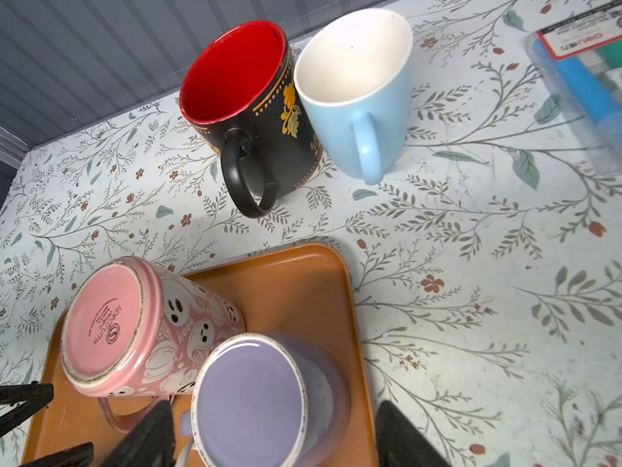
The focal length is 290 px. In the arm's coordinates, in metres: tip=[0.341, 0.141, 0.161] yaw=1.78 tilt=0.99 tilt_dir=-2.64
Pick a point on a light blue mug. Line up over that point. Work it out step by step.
Light blue mug: pixel (363, 112)
Where the gripper would land: (336, 410)
Offset right in the image ≈ 0.046 m
Offset up in the image ≈ 0.166 m
Image right, in the arm's axes = (cos(yaw), sin(yaw)) = (cos(1.78), sin(1.78)) = (-0.208, 0.978)
Image up, in the arm's axes = (-sin(yaw), cos(yaw)) = (-0.978, -0.208)
Move = offset right * image right + offset up * image up = 0.046 * (-0.208, 0.978) + 0.166 * (-0.978, -0.208) = (-0.172, 0.010) m
Goal = tip + move = (0.341, 0.141) + (-0.172, 0.010) = (0.169, 0.151) m
Distance to move = sqrt((-0.172)^2 + 0.010^2) = 0.172 m
Already lined up (within 0.02 m)? 0.172 >= 0.02, so no
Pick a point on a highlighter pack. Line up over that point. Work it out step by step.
Highlighter pack: pixel (612, 80)
Where the gripper would land: (336, 410)
Offset right in the image ≈ 0.214 m
Offset up in the image ≈ 0.195 m
Image right, in the arm's axes = (cos(yaw), sin(yaw)) = (cos(1.78), sin(1.78)) = (-0.208, 0.978)
Image up, in the arm's axes = (-sin(yaw), cos(yaw)) = (-0.978, -0.208)
Move = offset right * image right + offset up * image up = 0.214 * (-0.208, 0.978) + 0.195 * (-0.978, -0.208) = (-0.235, 0.169) m
Goal = tip + move = (0.341, 0.141) + (-0.235, 0.169) = (0.106, 0.310) m
Distance to move = sqrt((-0.235)^2 + 0.169^2) = 0.289 m
Already lined up (within 0.02 m)? 0.289 >= 0.02, so no
